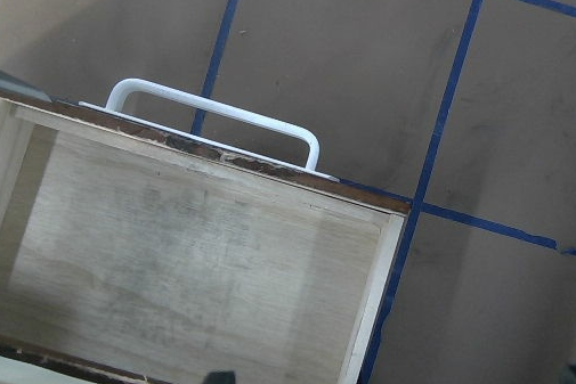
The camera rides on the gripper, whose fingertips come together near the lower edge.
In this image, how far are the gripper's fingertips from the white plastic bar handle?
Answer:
332 mm
